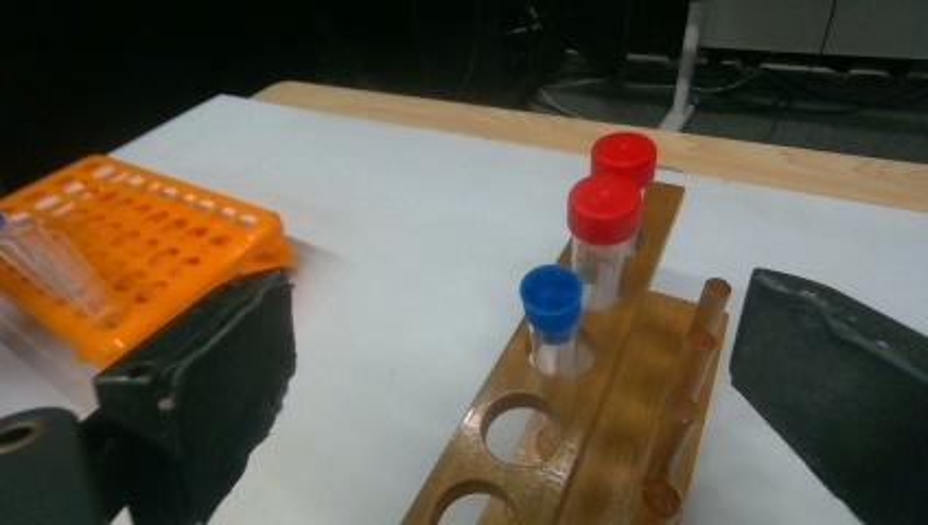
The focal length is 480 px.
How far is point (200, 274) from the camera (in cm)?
26.9
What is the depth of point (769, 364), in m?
0.078
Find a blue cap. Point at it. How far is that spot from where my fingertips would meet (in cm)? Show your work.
Where the fingertips would meet: pixel (500, 289), depth ≈ 11.2 cm
Blue cap: pixel (552, 285), depth ≈ 12.6 cm
Forward = object depth - fingertip depth = 12.6 - 11.2 = 1.4 cm
Right of the fingertips ≈ 1.5 cm
Down from the fingertips ≈ 0.0 cm
Straight-line distance = √(forward² + right² + down²) = √(1.4² + 1.5² + 0.0²) = 2.1 cm
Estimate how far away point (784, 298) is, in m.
0.074
